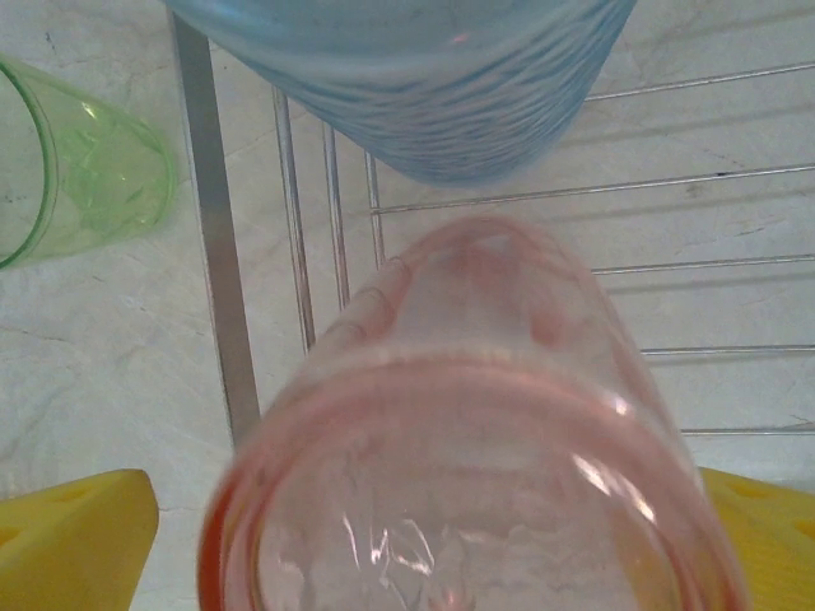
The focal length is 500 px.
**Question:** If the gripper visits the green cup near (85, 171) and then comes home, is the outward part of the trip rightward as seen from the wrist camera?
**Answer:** no

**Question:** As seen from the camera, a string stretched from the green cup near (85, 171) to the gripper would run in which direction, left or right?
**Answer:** right

